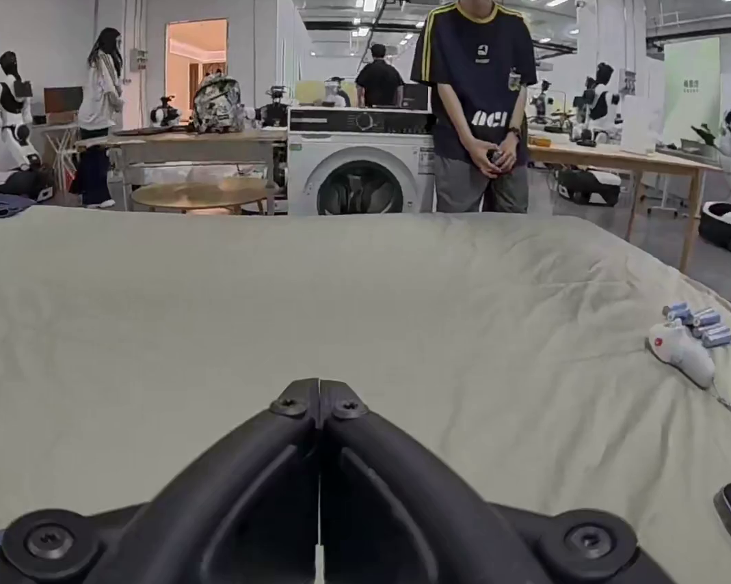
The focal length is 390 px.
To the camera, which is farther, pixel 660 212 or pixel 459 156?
pixel 660 212

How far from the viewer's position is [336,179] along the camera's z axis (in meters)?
1.51

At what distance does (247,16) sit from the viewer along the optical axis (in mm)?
4903

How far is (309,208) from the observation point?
4.967 ft

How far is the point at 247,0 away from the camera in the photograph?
4.78 metres

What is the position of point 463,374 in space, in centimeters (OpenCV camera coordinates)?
(11.4, 9.9, 44.7)

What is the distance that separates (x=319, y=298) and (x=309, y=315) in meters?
0.05

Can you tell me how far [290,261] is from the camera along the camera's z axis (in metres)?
0.72

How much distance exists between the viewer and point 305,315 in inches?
21.60

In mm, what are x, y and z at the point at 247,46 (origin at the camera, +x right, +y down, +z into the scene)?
(-1854, -3888, 5141)

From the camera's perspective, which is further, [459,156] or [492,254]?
[459,156]

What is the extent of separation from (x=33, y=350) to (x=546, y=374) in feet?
2.09

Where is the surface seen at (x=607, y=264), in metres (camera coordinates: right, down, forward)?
(0.523, -0.035, 0.745)

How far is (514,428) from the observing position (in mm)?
370

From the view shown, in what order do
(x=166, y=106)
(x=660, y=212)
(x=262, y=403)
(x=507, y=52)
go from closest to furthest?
(x=262, y=403)
(x=507, y=52)
(x=166, y=106)
(x=660, y=212)

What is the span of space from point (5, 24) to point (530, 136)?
19.285 ft

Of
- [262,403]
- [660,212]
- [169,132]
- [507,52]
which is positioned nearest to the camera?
[262,403]

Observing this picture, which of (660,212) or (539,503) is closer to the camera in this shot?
(539,503)

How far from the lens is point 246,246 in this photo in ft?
2.53

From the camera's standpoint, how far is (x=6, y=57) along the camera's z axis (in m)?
2.05

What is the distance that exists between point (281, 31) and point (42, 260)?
6498 mm

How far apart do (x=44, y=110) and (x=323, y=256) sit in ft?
17.75

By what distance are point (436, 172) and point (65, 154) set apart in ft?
13.66
